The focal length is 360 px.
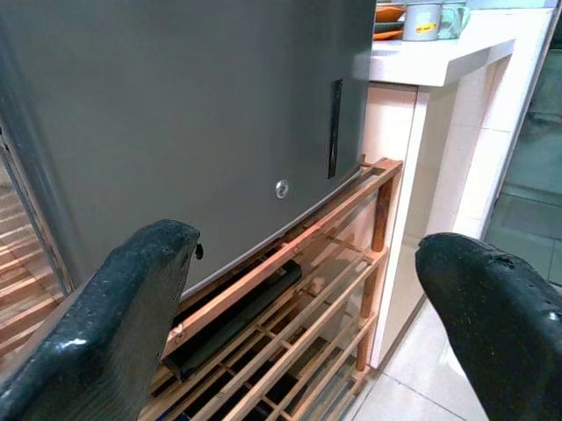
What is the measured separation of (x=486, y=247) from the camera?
0.264 ft

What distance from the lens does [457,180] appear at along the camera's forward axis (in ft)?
2.985

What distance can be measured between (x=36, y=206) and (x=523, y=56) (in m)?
1.071

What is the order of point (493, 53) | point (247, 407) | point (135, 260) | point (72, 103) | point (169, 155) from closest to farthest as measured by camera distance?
1. point (135, 260)
2. point (72, 103)
3. point (169, 155)
4. point (247, 407)
5. point (493, 53)

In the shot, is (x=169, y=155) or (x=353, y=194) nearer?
(x=169, y=155)

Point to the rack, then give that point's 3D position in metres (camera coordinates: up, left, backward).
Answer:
(290,317), at (-0.178, -0.016, -0.574)

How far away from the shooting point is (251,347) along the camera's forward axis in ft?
1.603

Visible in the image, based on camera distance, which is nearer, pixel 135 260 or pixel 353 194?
pixel 135 260

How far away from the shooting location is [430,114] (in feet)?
1.888

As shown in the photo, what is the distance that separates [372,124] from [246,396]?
1.496ft

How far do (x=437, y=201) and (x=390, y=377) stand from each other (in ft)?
1.539

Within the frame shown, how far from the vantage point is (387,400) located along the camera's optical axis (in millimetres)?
870

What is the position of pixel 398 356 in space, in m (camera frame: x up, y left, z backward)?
(-0.400, -0.315, -0.945)

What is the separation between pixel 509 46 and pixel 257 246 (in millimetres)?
849

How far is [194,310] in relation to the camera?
1.082 feet

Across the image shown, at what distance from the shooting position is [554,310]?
0.061m

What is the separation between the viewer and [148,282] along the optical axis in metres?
0.068

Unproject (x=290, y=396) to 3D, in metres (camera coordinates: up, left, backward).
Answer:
(-0.318, -0.016, -0.591)
